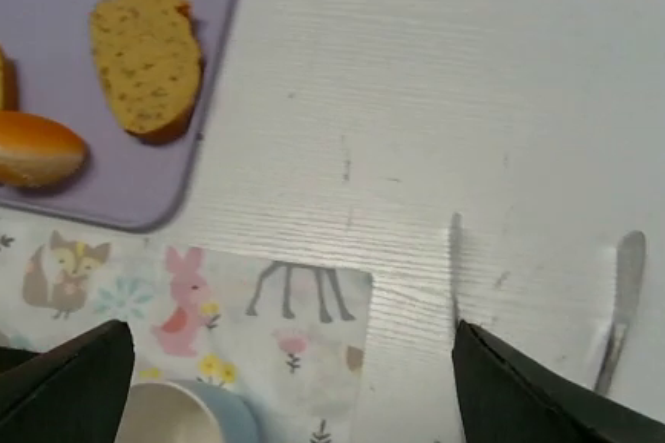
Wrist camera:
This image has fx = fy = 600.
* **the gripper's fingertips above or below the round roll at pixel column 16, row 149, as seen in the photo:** below
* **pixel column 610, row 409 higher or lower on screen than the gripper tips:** lower
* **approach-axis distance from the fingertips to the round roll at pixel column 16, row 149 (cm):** 23.0
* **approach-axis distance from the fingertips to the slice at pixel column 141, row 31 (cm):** 32.1
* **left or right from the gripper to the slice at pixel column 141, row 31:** left
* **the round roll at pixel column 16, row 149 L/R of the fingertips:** left
